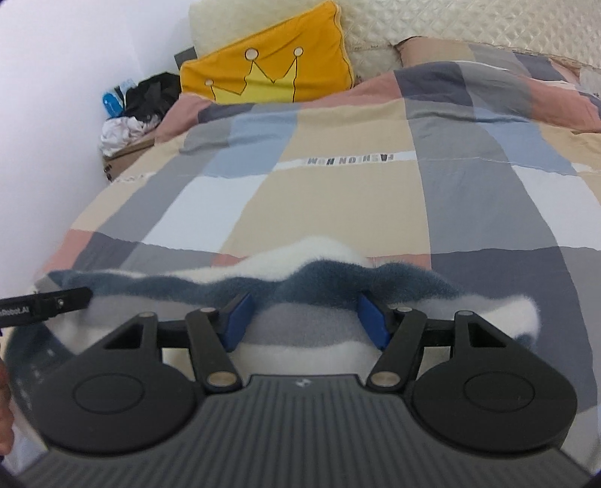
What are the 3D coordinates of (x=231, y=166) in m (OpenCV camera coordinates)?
(-0.147, -0.132, 0.528)

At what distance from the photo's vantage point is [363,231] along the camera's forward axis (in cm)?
31.3

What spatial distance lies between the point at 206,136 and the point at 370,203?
52.2 cm

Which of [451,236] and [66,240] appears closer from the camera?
[451,236]

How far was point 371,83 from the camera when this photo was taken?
0.648 meters

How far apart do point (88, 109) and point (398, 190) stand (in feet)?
4.673

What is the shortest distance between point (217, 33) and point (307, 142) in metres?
0.795

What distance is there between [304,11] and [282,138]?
58.4 centimetres

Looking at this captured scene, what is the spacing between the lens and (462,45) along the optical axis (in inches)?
24.54

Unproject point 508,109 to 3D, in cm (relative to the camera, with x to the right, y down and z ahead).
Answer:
(46.8, -28.6, 47.9)

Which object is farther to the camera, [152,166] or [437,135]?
[152,166]

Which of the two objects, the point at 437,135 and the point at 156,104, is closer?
the point at 437,135

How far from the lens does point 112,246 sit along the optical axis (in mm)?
410

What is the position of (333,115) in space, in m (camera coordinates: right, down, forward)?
(0.060, -0.266, 0.592)

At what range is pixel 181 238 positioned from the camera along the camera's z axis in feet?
1.240

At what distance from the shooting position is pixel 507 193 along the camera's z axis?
306 mm

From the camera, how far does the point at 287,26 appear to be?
2.377ft

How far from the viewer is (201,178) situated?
52.1 cm

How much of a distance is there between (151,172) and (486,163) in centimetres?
72.7

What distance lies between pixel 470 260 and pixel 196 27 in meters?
1.282

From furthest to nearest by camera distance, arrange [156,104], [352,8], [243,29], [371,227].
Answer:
[156,104]
[243,29]
[352,8]
[371,227]

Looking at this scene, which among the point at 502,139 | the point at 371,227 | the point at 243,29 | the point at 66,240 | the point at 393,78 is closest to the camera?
the point at 371,227

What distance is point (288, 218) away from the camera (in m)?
0.362
